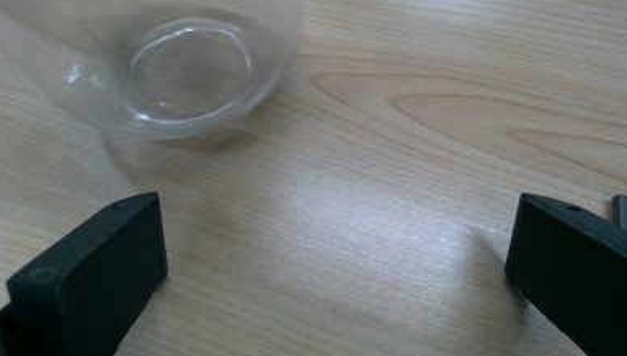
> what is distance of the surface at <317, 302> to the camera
3.7 inches
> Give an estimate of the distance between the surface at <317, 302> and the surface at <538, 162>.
3.2 inches
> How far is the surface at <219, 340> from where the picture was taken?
3.5 inches
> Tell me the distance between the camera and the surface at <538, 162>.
4.4 inches
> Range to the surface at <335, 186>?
4.2 inches
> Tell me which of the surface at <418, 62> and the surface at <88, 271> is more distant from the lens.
The surface at <418, 62>
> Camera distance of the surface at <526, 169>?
4.4 inches
